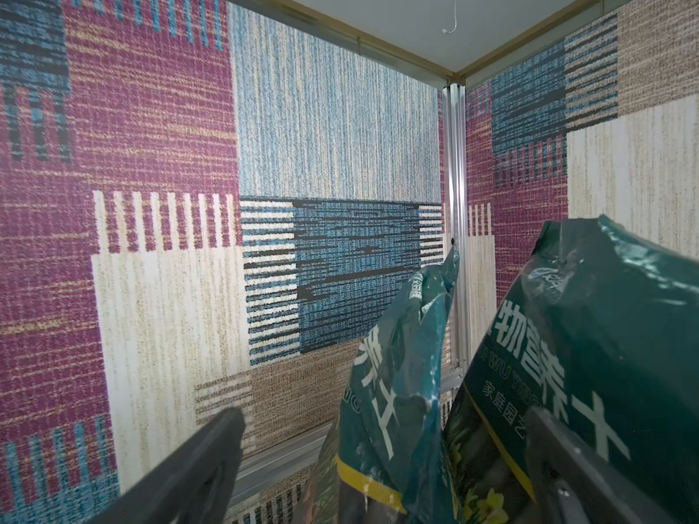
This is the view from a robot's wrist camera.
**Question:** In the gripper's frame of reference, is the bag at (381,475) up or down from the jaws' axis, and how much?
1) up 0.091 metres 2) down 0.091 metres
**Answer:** 2)

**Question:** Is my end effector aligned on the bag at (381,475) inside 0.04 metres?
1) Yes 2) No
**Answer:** 2)

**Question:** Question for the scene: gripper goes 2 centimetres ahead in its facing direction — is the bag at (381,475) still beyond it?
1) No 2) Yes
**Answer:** 2)

